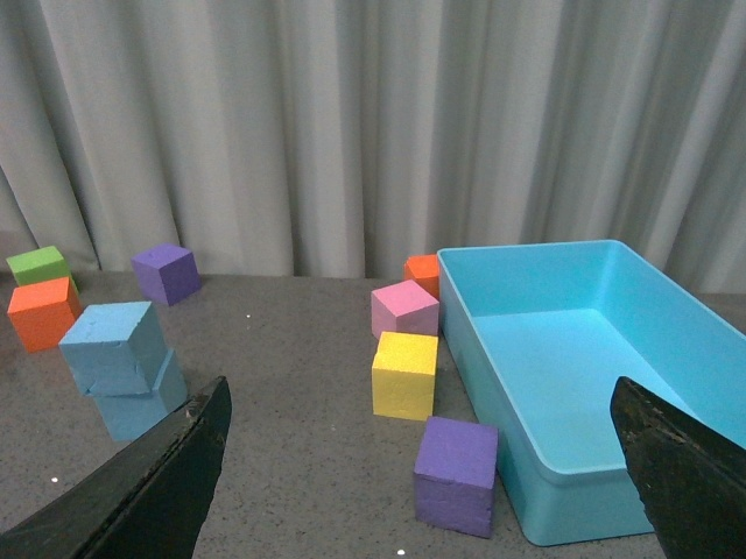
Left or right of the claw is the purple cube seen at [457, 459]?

Confirmed: right.

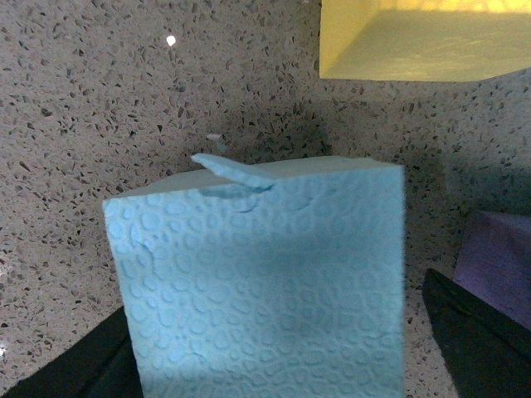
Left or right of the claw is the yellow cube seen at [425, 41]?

Confirmed: right.

